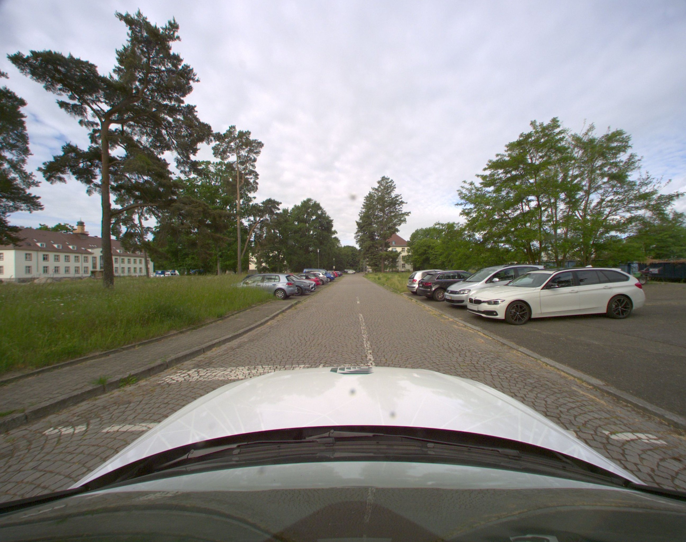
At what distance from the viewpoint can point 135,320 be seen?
232 inches

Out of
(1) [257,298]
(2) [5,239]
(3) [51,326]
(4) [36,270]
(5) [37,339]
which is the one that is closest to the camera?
(5) [37,339]

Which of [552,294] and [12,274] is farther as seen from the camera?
[12,274]

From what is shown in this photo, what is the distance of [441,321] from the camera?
7.83 meters

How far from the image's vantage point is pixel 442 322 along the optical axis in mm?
7754

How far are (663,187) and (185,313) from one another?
26.7m

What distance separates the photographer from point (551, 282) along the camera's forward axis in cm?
702

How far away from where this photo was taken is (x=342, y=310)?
33.0 feet

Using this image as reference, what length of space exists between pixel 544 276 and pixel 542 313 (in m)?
1.52

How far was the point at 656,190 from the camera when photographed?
52.4 feet

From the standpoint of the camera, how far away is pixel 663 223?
41.5ft

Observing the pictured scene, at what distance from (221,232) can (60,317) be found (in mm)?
11238

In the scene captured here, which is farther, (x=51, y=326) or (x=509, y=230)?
(x=509, y=230)

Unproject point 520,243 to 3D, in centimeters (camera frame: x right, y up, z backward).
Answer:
(966, 146, -1434)

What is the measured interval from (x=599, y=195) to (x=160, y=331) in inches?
1011

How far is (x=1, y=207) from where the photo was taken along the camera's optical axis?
35.6 m

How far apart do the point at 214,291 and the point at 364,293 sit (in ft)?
34.6

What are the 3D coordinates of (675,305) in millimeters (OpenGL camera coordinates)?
(10530, -1152, -8240)

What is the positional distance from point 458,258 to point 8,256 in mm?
118623

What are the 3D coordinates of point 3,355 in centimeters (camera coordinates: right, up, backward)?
(-530, -131, -395)

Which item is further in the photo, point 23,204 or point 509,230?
point 23,204

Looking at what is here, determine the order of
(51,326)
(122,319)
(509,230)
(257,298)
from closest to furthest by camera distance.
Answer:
(51,326) → (122,319) → (257,298) → (509,230)

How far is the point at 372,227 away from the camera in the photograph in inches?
3059
